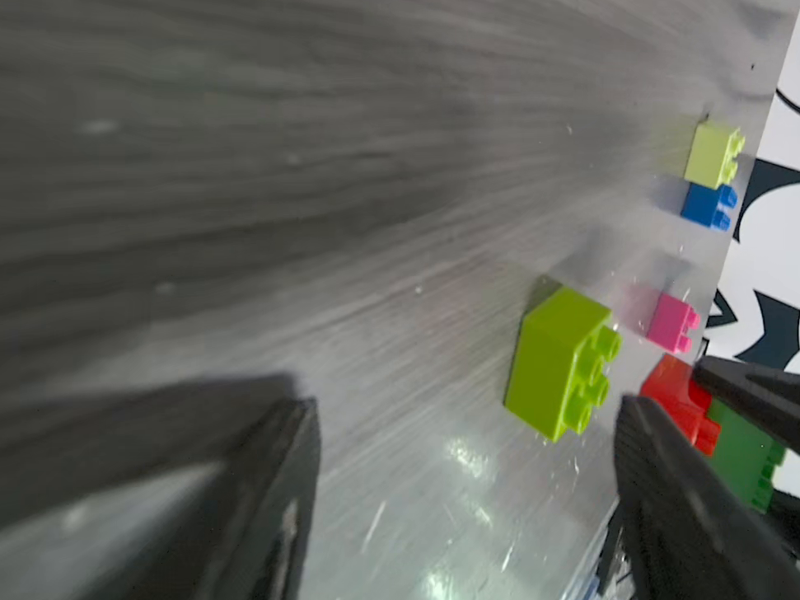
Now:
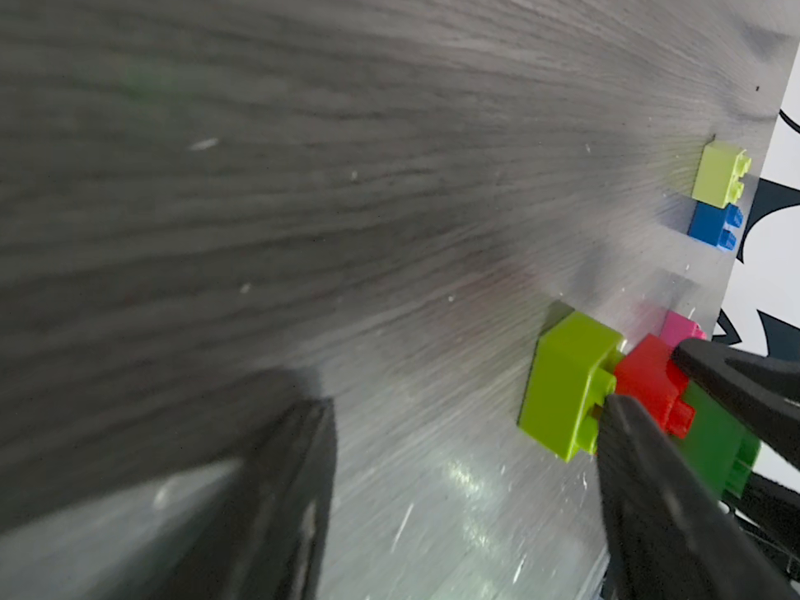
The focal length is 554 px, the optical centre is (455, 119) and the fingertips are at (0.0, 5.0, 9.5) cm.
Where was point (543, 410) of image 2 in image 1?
[528, 394]
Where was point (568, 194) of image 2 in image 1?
[549, 176]
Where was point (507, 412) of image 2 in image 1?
[488, 402]
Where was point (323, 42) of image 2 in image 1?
[249, 12]
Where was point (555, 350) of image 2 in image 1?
[540, 330]
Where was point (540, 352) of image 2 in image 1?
[524, 332]
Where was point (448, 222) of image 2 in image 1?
[411, 209]
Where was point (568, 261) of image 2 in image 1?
[552, 246]
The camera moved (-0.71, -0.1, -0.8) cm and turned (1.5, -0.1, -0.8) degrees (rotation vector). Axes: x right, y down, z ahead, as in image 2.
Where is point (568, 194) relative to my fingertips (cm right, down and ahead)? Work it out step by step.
In image 1: (549, 176)
Lens distortion: small
Without the rotation = (549, 176) rotated by (-1.5, 0.1, 0.8) degrees = (549, 192)
Disparity in x = 549 − 568 = -19 px
Pixels from centre = 549 − 455 = 94 px
Depth = (focal length × move right − pixels from centre × move ahead) / disparity = (554 × (-0.71) − 94 × (-0.8)) / (-19) = (-393.34 − (-75.2)) / (-19) = -318.14 / (-19) = 16.7 cm
Right of the camera ≈ 3.4 cm
Down from the camera ≈ 2.1 cm
Offset = (right, down, depth) − fingertips = (3.4, 2.1, 16.7) − (0.0, 5.0, 9.5) = (3.4, -2.9, 7.2) cm
Between the fingers? no
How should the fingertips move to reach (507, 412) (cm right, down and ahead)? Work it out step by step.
In image 1: (488, 402)
Lens distortion: small
Without the rotation = (488, 402) rotated by (-1.5, 0.1, 0.8) degrees = (485, 421)
Disparity in x = 485 − 507 = -22 px
Pixels from centre = 485 − 455 = 30 px
Depth = (focal length × move right − pixels from centre × move ahead) / disparity = (554 × (-0.71) − 30 × (-0.8)) / (-22) = (-393.34 − (-24)) / (-22) = -369.34 / (-22) = 16.8 cm
Right of the camera ≈ 1.6 cm
Down from the camera ≈ 8.3 cm
Offset = (right, down, depth) − fingertips = (1.6, 8.3, 16.8) − (0.0, 5.0, 9.5) = (1.6, 3.3, 7.3) cm
Between the fingers? no
